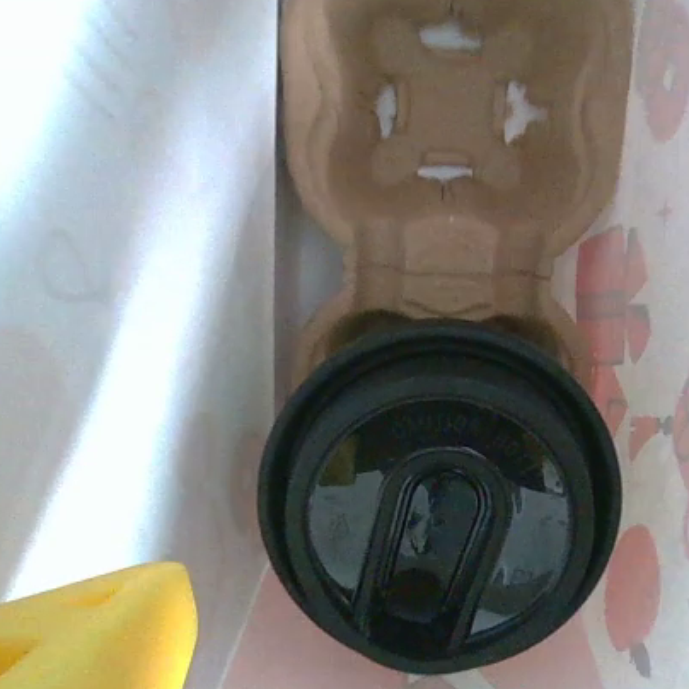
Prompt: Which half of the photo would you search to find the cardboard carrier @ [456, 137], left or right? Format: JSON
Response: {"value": "right"}

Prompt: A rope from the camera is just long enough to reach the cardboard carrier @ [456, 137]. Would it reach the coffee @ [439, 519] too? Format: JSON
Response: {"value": "yes"}

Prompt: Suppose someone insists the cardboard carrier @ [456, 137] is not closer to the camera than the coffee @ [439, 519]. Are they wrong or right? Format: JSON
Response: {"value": "right"}

